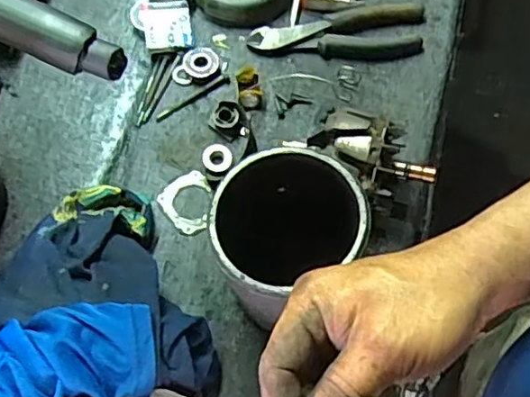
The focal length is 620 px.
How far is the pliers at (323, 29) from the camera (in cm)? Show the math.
Edge pixels: (247, 46), (424, 7)
True size across the line of sight ≈ 18.2 cm
Size in pixels = √((424 − 247)² + (46 − 7)²) = 181 px
Distance = focal length × true size / size in pixels = 620 × 18.2 / 181 = 62.3 cm
